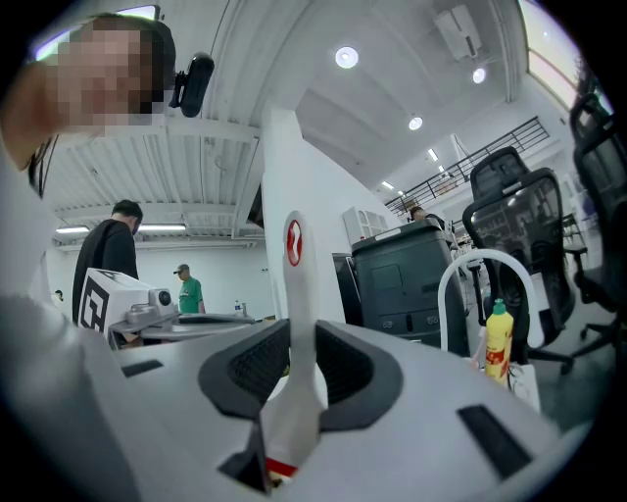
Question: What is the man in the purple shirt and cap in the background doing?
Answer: The man in the cap is wearing a green shirt, not a purple one, and he seems to be just standing there.

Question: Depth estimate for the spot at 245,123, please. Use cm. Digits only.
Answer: 126

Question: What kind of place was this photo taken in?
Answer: A large indoor workspace

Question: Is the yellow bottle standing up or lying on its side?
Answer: The yellow bottle is standing upright.

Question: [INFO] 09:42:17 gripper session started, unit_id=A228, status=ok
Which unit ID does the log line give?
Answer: A228

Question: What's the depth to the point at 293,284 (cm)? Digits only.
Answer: 11

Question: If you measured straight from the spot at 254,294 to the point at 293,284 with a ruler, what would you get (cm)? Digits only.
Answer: 386

